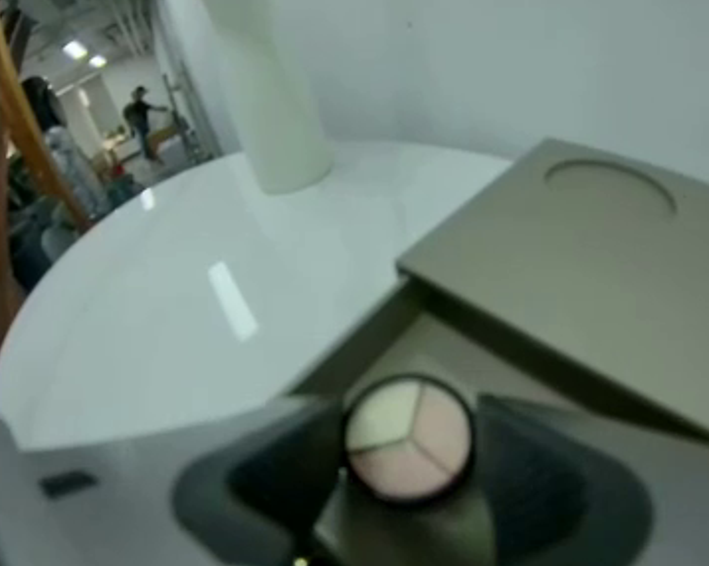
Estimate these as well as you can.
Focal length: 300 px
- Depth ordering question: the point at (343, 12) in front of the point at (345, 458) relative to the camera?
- no
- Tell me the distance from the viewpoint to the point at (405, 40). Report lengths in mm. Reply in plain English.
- Roughly 315 millimeters.
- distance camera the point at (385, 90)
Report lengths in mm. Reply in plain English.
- Maybe 404 millimeters.
